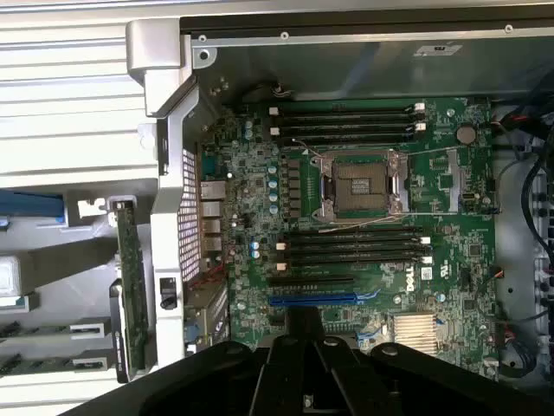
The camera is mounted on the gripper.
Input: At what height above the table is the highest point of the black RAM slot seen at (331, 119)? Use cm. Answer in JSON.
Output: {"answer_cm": 2.5}
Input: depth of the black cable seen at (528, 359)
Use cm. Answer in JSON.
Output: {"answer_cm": 35.8}
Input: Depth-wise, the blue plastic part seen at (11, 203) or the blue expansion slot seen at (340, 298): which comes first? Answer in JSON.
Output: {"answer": "blue plastic part"}
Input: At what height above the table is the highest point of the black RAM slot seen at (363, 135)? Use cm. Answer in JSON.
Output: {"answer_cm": 1.6}
